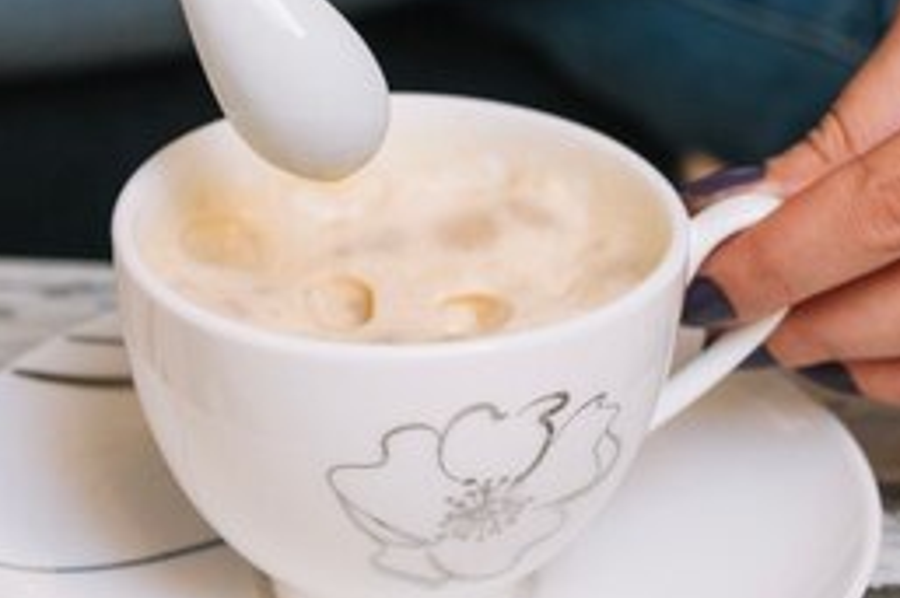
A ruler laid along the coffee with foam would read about 0.086 meters.
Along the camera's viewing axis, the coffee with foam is 0.638 meters out.
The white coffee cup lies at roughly 0.584 meters from the camera.
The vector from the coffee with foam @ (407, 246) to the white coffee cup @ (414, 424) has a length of 0.060 meters.
